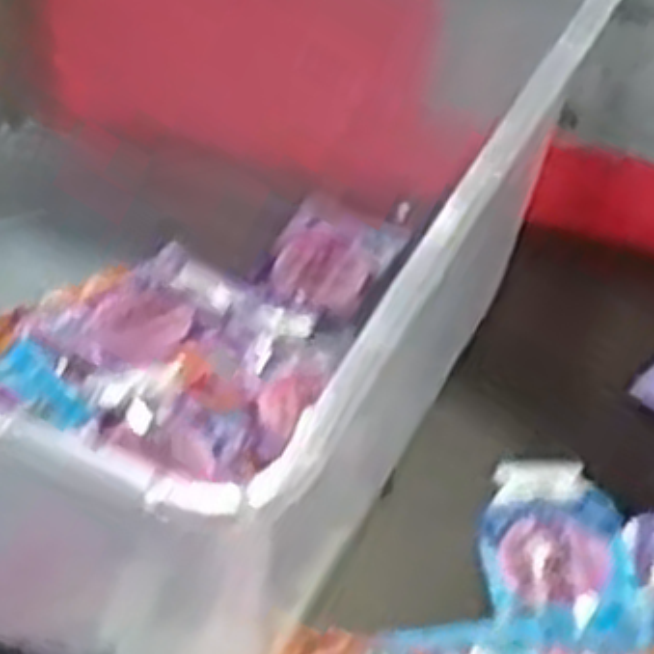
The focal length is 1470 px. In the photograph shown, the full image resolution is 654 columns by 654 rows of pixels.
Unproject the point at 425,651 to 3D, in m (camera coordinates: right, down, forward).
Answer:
(0.030, 0.100, 0.458)

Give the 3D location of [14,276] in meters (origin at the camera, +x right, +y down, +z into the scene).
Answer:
(-0.135, -0.022, 0.629)

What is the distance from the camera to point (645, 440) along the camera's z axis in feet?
2.255

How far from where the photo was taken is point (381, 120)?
76.7cm

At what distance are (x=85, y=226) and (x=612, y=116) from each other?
9.19 inches

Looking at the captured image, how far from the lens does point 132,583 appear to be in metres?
0.446

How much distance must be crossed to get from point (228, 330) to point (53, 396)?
0.076 metres

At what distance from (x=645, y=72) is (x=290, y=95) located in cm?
21.7

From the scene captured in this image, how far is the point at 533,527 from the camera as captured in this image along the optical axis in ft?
1.673

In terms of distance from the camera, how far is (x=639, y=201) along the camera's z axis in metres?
0.614

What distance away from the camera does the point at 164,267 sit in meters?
0.597

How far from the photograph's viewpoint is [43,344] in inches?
21.55

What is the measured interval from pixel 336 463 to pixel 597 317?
0.916 feet

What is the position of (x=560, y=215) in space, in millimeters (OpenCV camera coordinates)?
(98, -47, 622)

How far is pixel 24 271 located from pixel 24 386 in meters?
0.118

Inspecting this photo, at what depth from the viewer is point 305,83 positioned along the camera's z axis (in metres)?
0.755

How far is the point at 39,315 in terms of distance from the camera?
22.32 inches
